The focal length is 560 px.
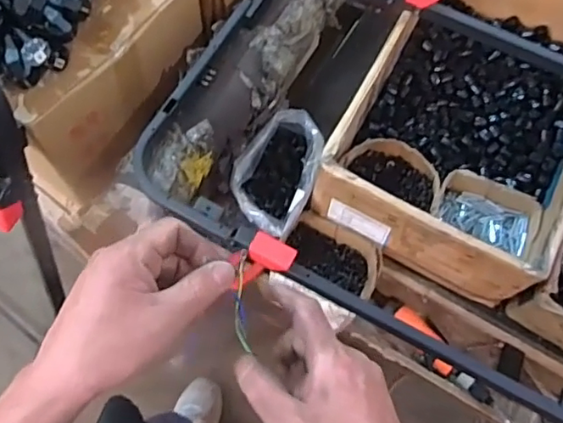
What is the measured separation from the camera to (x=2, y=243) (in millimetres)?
1646

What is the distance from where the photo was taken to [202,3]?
34.63 inches

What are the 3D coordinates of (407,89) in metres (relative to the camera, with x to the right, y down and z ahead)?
(0.231, -0.224, 1.016)

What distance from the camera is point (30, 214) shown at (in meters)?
0.820

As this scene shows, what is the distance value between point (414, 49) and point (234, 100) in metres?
0.392

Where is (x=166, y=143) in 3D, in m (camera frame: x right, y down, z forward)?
(-0.164, -0.097, 0.797)

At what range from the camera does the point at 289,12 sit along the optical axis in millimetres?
880

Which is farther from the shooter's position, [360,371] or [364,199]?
[364,199]

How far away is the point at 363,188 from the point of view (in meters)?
0.796

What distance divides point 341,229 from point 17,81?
53.0 centimetres

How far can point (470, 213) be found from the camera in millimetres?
941

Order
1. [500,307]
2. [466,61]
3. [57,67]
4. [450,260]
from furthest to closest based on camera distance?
[466,61] → [500,307] → [450,260] → [57,67]

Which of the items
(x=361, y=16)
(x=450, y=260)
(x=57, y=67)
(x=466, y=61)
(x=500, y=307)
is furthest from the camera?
(x=361, y=16)

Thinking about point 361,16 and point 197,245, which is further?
point 361,16

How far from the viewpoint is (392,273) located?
0.955 metres

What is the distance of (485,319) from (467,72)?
446 millimetres

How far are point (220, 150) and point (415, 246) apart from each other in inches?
13.19

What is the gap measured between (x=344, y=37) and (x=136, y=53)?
0.517m

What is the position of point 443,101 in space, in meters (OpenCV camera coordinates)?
(0.301, -0.205, 1.034)

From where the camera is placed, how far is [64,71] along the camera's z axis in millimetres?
766

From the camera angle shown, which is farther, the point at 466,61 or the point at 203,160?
the point at 466,61

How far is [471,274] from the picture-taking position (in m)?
0.840

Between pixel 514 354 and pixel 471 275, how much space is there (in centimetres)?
17.9
